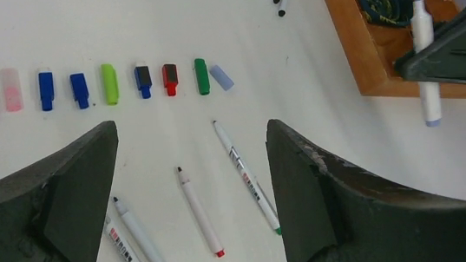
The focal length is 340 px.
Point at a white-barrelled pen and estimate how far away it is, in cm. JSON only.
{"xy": [213, 241], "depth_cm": 30.3}
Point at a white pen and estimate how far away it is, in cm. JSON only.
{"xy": [255, 189], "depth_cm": 33.9}
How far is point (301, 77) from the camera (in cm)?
44.3
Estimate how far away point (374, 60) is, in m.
0.450
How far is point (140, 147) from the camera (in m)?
0.323
